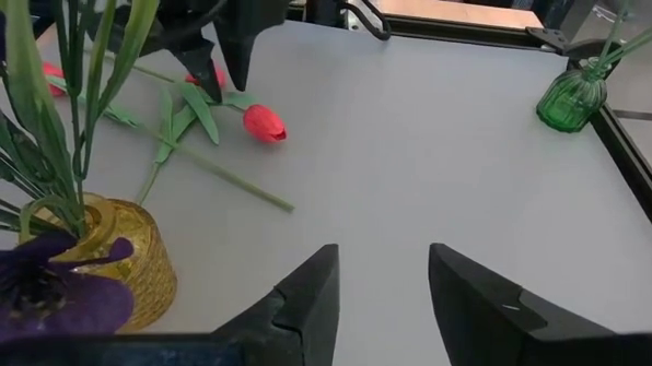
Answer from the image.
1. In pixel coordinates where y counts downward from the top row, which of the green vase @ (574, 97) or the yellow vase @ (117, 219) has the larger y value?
The yellow vase.
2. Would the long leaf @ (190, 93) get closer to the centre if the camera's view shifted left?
Yes.
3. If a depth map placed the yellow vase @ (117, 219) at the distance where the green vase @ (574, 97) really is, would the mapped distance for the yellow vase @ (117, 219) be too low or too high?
Too high.
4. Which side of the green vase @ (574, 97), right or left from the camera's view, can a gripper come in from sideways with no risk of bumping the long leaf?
Right.
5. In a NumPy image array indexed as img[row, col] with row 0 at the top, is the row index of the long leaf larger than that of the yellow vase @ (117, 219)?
No.
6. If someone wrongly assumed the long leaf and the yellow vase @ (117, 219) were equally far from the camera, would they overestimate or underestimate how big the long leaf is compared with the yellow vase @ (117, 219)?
Underestimate.
